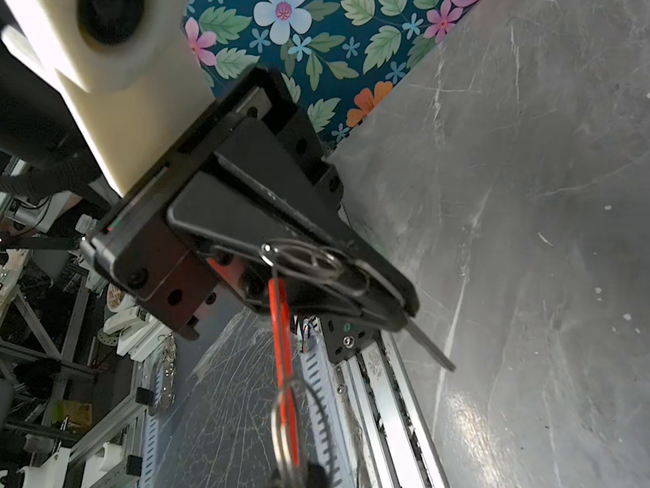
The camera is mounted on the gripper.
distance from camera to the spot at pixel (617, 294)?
32.7 cm.
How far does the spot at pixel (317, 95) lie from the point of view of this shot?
71.2 cm.
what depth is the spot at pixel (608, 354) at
31.4 cm.
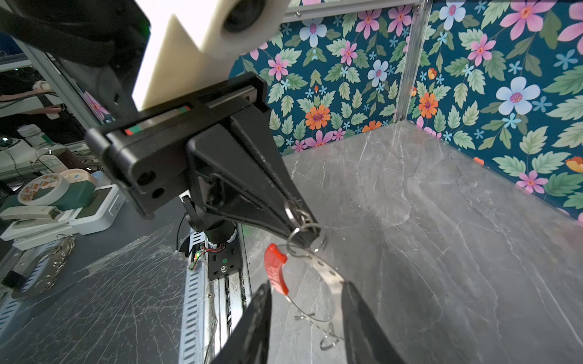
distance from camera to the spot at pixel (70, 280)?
45.4 cm.
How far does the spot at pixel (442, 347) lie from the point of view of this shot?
32.0 cm.
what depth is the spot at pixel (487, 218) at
47.8 cm.
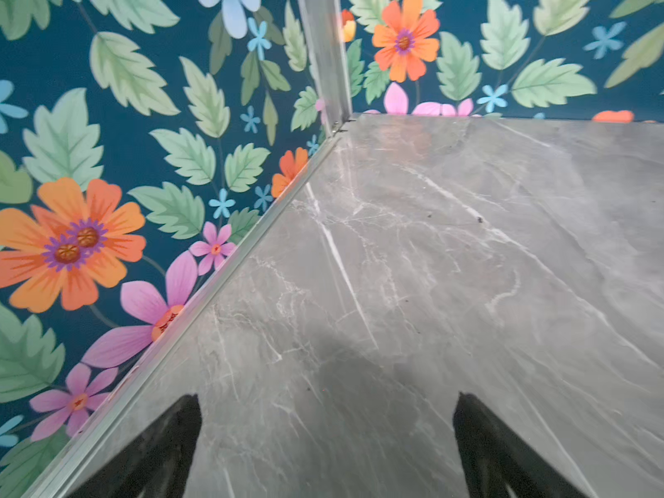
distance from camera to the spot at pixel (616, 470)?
13.0 cm.
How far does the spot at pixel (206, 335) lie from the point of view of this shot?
22.2 cm.
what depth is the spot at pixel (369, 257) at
24.1 cm.
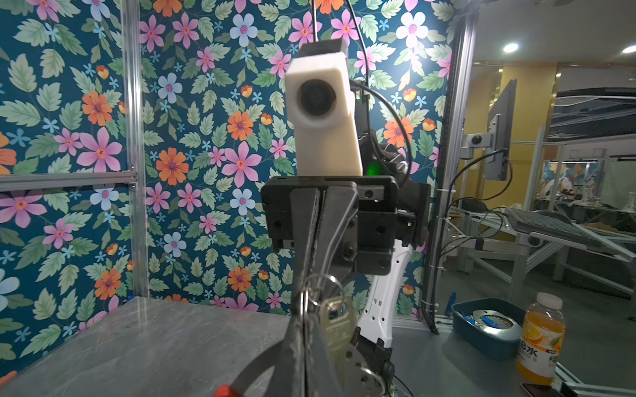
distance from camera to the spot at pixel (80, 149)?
60.6 cm.
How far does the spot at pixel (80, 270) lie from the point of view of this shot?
62.5 cm.
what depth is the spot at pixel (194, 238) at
79.9 cm.
